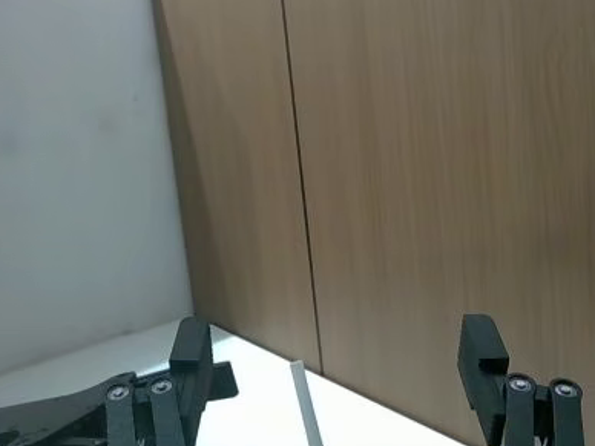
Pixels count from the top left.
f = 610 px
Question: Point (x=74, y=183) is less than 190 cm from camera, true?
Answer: yes

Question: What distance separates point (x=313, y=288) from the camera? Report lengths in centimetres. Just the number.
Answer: 77

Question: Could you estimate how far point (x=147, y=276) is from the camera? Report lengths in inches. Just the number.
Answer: 39

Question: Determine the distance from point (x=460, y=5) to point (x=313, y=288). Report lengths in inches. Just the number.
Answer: 16

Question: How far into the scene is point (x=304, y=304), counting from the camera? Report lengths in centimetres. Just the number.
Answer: 79

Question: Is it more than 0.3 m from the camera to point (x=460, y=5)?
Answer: yes

